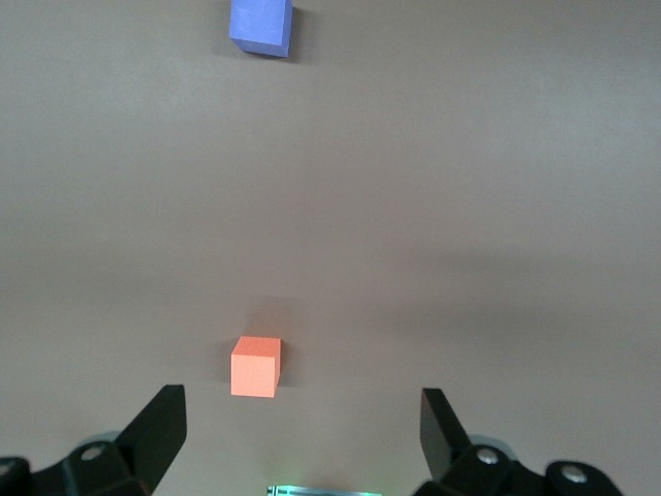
Would translating the gripper in the image's +x direction increase its horizontal distance from the orange block located at column 255, row 355? Reply YES or NO.
Answer:
YES
As the camera sees it, how much left or right, up or down, and forward or back does the orange block located at column 255, row 355 need to travel to get to the blue block located at column 260, row 23? [metres]
Answer:
Right: 0.03 meters / up: 0.40 meters / back: 0.11 meters
